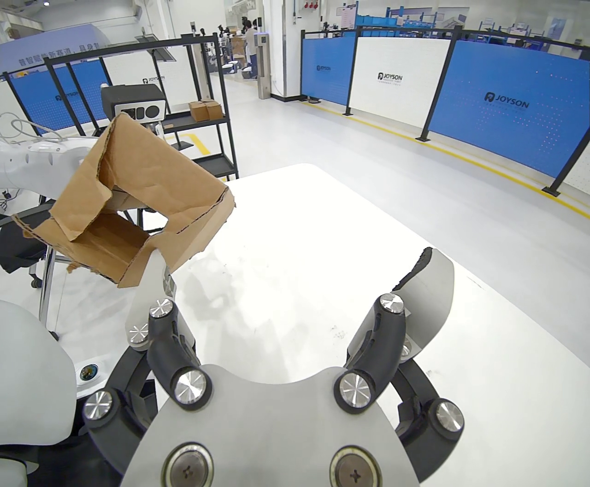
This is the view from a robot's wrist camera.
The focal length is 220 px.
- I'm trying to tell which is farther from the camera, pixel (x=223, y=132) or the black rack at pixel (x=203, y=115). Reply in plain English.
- Between pixel (x=223, y=132) and the black rack at pixel (x=203, y=115), the greater distance from the camera belongs to pixel (x=223, y=132).
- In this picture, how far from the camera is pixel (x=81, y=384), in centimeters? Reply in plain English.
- Along the camera's viewing axis, pixel (x=81, y=384) is 60.3 cm out.
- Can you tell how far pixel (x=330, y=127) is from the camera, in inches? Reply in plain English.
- Pixel (x=330, y=127) lies at roughly 122.2 in from the camera.
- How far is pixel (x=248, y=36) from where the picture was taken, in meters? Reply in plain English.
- Pixel (x=248, y=36) appears at a camera distance of 4.134 m.
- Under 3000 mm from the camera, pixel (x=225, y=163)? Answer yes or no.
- yes
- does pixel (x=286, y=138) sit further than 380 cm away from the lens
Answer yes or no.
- no
